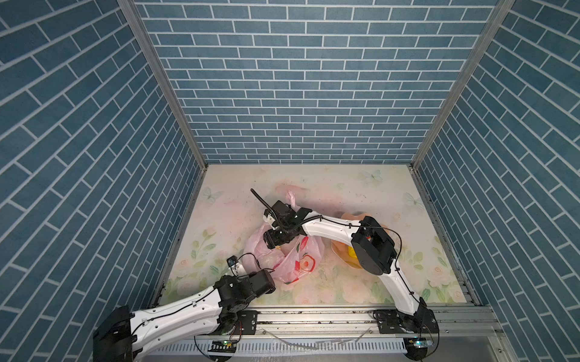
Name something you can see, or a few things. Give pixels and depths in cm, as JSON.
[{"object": "pink plastic bag", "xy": [296, 260], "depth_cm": 76.3}, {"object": "peach scalloped bowl", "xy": [341, 250], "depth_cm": 89.0}, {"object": "yellow fake fruit", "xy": [351, 249], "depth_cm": 54.5}, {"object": "aluminium base rail", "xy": [321, 331], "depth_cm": 74.5}]
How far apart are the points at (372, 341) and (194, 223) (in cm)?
83.5
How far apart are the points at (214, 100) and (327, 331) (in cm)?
101.0
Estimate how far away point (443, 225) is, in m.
1.049
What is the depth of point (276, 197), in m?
1.106
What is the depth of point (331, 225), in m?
0.619
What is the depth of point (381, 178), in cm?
118.4
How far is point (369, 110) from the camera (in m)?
1.015
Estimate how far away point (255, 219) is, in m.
1.021
